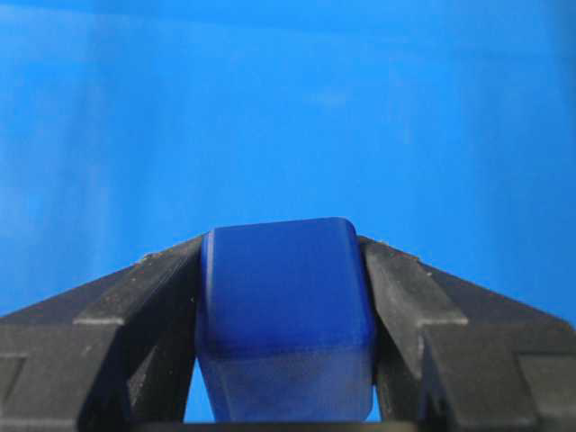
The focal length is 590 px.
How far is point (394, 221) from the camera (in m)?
0.43
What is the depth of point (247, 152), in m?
0.43
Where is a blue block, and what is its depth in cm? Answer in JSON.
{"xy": [284, 317], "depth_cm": 13.0}
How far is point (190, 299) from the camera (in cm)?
12.8
